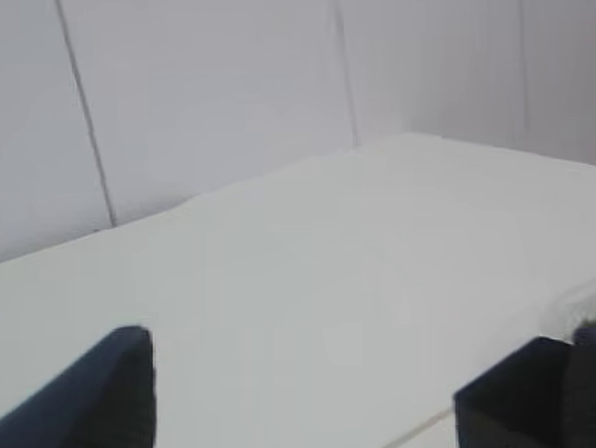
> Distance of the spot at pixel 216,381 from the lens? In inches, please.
23.3 in or so.
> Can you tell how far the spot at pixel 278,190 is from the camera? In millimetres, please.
It's 1012 mm away.
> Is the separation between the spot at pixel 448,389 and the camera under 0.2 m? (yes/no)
no
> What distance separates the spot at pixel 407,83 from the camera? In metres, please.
1.177 m from the camera.
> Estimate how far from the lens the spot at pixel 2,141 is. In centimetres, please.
Somewhere near 86.8 cm.
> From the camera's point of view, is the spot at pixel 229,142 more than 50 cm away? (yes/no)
yes
